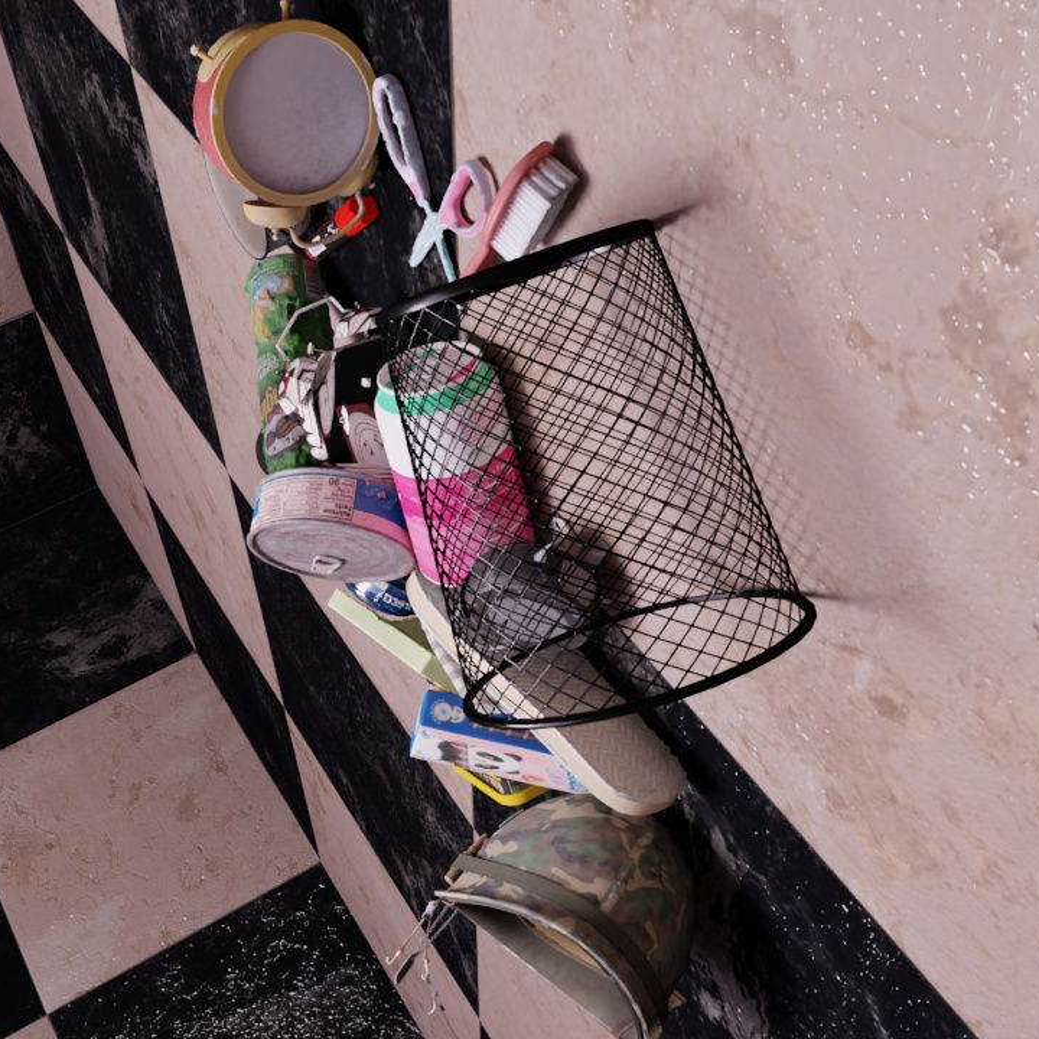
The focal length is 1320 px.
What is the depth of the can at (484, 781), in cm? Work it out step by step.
Edges: (445, 720), (535, 799)
Real span across the line of sight ≈ 10.5 cm
Apparent span = √((535 − 445)² + (799 − 720)²) = 120 px
Depth = focal length × real span ÷ apparent span = 1320 × 10.5 ÷ 120 = 115.5 cm
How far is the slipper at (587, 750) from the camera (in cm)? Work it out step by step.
Edges: (408, 580), (672, 803)
Real span across the line of sight ≈ 25.4 cm
Apparent span = √((672 − 408)² + (803 − 580)²) = 346 px
Depth = focal length × real span ÷ apparent span = 1320 × 25.4 ÷ 346 = 96.9 cm
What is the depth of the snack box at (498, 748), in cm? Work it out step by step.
Edges: (409, 748), (587, 789)
Real span across the line of sight ≈ 14.3 cm
Apparent span = √((587 − 409)² + (789 − 748)²) = 183 px
Depth = focal length × real span ÷ apparent span = 1320 × 14.3 ÷ 183 = 103.1 cm
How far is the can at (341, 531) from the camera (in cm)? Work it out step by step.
Edges: (246, 537), (410, 537)
Real span across the line of sight ≈ 12.6 cm
Apparent span = 410 − 246 = 164 px
Depth = focal length × real span ÷ apparent span = 1320 × 12.6 ÷ 164 = 101.4 cm
